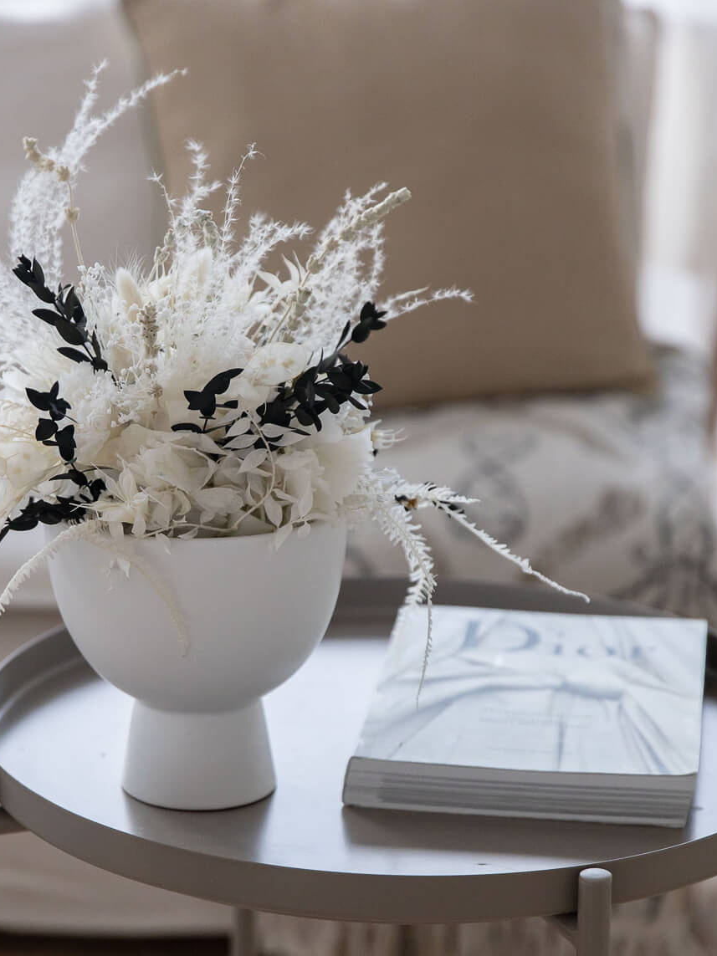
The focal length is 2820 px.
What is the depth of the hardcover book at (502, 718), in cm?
153.1
